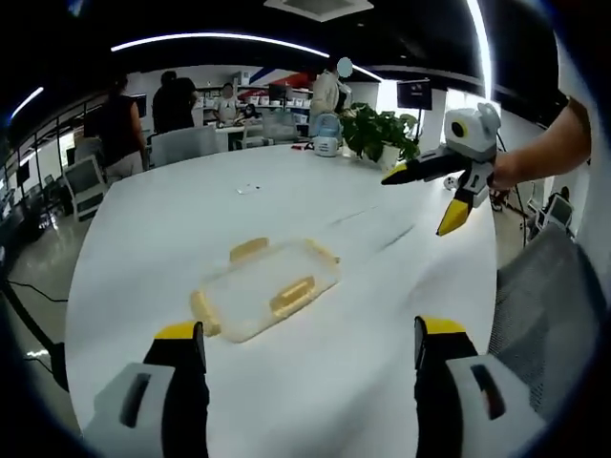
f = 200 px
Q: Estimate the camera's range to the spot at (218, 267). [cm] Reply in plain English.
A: Relative to the camera, the spot at (218, 267) sits at a depth of 26.7 cm.
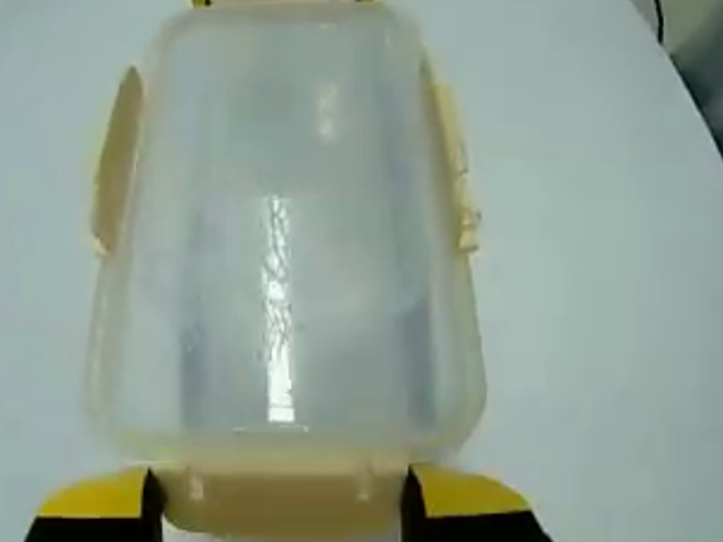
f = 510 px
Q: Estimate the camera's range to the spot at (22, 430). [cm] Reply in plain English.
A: Relative to the camera, the spot at (22, 430) sits at a depth of 20.8 cm.
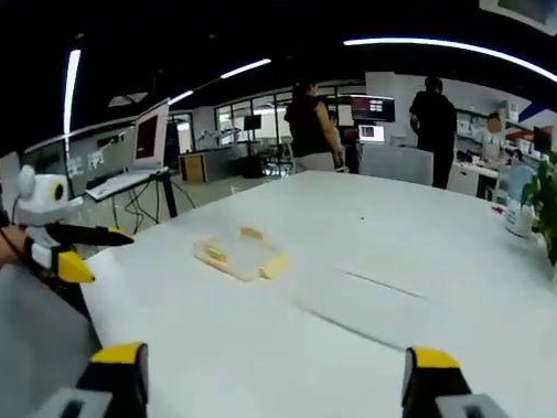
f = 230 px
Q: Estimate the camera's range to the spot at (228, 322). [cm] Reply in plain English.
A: Relative to the camera, the spot at (228, 322) sits at a depth of 26.4 cm.
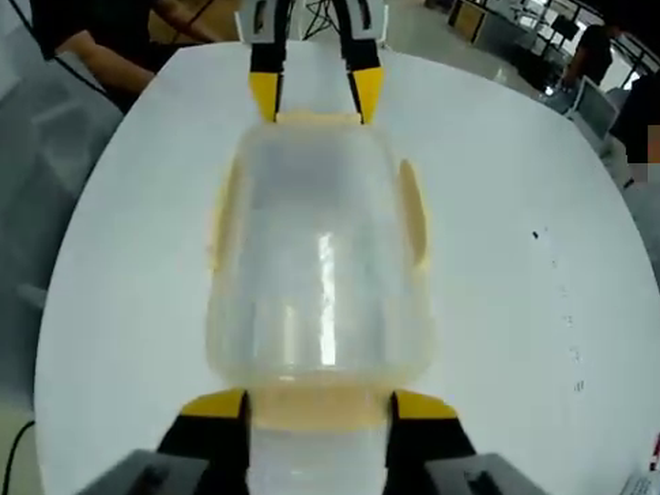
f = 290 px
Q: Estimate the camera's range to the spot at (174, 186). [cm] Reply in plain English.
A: Relative to the camera, the spot at (174, 186) sits at a depth of 26.9 cm.
